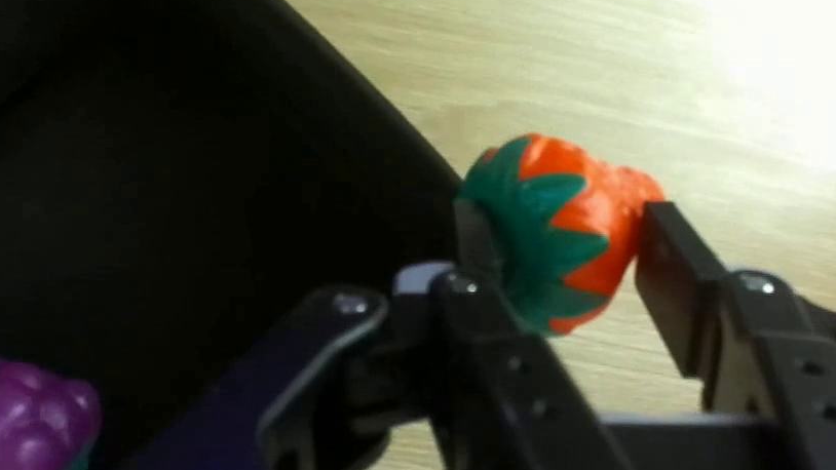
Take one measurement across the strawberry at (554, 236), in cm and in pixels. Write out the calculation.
Real size ≈ 4.0 cm
Edge pixels: (460, 189), (625, 271)
Apparent size = √((625 - 460)² + (271 - 189)²) = 184 px
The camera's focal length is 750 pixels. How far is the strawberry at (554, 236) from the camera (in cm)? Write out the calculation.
Depth = focal length · real size / apparent size = 750 · 4.0 / 184 = 16.3 cm
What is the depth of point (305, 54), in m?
0.20
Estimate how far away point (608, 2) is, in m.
0.30
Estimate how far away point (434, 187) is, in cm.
19.3
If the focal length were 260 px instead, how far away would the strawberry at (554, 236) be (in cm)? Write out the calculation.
Depth = focal length · real size / apparent size = 260 · 4.0 / 184 = 5.7 cm
